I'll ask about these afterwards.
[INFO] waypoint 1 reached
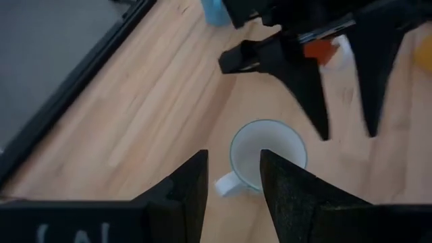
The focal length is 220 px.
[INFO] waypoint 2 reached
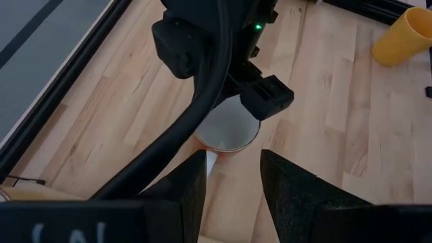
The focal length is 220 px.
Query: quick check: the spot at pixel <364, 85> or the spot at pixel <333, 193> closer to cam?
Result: The spot at pixel <333, 193>
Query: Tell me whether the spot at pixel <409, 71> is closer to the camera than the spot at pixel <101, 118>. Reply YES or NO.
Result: NO
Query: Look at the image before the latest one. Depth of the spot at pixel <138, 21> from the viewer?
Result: 20.4 inches
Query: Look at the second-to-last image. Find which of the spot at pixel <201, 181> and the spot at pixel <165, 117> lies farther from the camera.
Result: The spot at pixel <165, 117>
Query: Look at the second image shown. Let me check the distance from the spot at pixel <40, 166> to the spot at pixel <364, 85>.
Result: 25.5 inches
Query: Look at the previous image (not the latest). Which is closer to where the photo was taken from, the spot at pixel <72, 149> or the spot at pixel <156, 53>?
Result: The spot at pixel <72, 149>
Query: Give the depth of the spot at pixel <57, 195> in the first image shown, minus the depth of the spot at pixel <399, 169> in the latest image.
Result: -3.2 inches
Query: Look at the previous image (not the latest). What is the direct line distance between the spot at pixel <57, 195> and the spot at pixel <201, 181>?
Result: 14.6 inches
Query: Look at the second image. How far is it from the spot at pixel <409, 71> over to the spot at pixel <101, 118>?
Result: 27.3 inches
